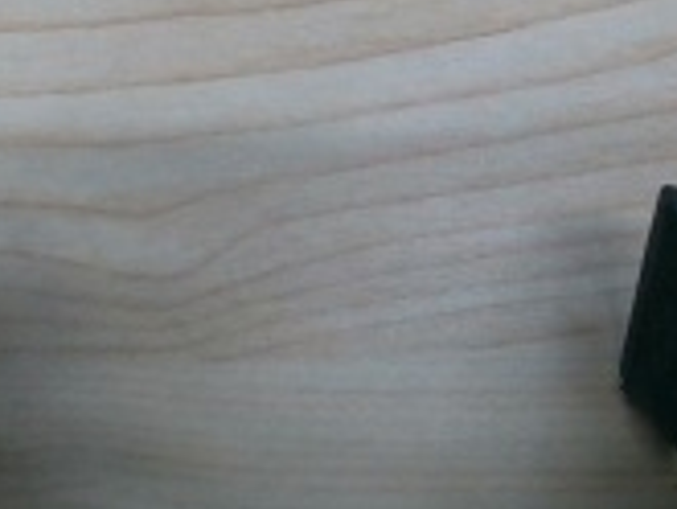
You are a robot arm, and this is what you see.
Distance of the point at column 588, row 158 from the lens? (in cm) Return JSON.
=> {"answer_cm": 12.1}
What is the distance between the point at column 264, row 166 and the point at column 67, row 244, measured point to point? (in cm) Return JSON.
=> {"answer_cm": 2.7}
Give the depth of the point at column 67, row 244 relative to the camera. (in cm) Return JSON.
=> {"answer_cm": 10.5}
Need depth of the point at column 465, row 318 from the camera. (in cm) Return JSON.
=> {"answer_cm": 11.0}
